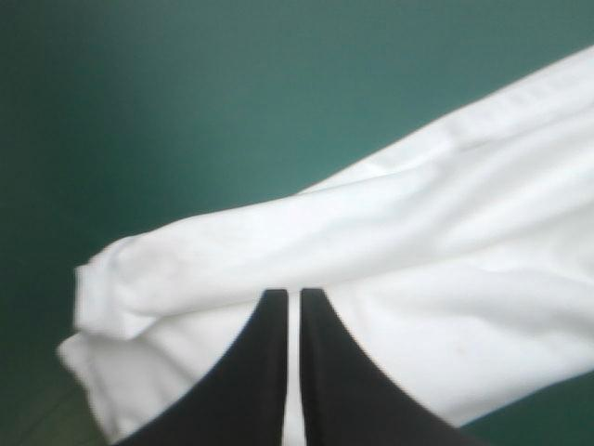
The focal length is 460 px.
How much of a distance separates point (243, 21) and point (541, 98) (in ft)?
0.599

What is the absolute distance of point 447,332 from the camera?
0.262m

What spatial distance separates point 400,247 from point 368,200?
3.3 centimetres

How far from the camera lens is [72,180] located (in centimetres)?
24.9

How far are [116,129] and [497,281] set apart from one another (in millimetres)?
232

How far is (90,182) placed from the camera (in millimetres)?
250

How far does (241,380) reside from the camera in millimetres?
76

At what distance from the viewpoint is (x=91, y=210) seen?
0.249 metres

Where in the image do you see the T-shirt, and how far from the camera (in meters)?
(418,223), 0.266 meters

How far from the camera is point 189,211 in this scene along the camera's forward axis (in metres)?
0.254

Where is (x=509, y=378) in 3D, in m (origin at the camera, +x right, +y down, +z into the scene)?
(0.123, 0.102, 0.264)

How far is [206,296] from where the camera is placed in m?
0.251

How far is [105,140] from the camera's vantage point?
253 millimetres

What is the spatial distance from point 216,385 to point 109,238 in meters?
0.195

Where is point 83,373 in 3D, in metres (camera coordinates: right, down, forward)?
(-0.109, 0.090, 0.241)
